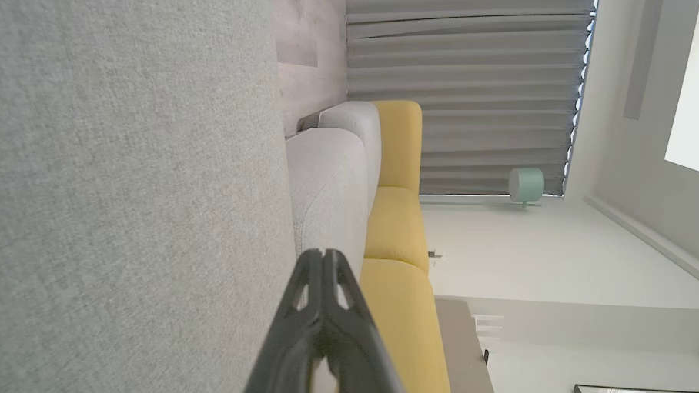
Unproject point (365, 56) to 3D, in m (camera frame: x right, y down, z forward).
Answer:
(0.131, -1.238, 3.472)

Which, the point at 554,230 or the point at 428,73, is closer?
the point at 554,230

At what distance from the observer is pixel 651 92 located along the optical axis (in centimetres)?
280.5

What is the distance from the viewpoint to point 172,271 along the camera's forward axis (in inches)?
6.55

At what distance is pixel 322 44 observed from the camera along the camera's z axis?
237.9cm

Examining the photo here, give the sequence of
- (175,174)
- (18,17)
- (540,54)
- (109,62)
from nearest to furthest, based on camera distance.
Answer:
(18,17)
(109,62)
(175,174)
(540,54)

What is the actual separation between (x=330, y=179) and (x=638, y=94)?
10.119 feet

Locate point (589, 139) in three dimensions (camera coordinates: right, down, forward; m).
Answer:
(1.995, -0.471, 3.315)

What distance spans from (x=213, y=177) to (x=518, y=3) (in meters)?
3.676

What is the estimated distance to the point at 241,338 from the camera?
23.8 centimetres

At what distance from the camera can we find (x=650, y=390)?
1639 millimetres

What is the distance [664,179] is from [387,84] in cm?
217.8

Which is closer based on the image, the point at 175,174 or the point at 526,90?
the point at 175,174

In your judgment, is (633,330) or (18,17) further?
(633,330)

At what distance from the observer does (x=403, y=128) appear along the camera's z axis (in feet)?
9.348

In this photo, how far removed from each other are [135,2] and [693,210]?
122.85 inches

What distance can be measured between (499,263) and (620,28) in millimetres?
2160

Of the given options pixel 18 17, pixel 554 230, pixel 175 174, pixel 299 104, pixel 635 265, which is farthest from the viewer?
pixel 554 230

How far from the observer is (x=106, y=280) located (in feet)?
0.420

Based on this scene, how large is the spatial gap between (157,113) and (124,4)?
0.138 ft

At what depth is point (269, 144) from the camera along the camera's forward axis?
0.316m

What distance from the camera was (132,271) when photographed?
0.463ft

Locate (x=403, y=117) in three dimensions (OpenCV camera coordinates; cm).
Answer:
(38.8, -57.5, 284.8)
